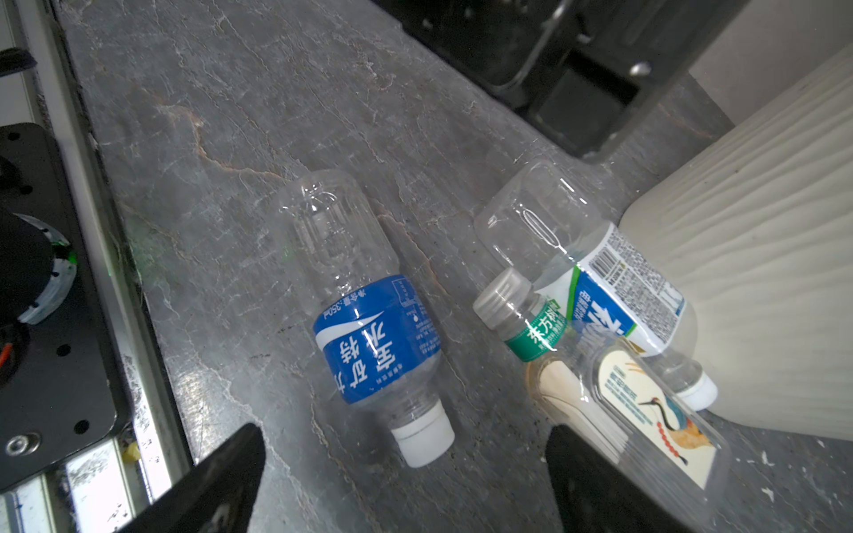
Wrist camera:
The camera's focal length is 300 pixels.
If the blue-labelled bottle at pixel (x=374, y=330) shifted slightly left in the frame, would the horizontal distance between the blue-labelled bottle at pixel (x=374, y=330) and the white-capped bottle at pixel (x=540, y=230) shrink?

No

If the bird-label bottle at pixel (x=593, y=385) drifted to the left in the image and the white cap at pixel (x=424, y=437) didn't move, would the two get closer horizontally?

Yes

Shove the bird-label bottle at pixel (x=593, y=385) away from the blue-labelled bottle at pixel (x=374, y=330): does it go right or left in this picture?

Right

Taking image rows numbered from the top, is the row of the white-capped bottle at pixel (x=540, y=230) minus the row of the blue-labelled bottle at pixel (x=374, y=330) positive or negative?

Negative

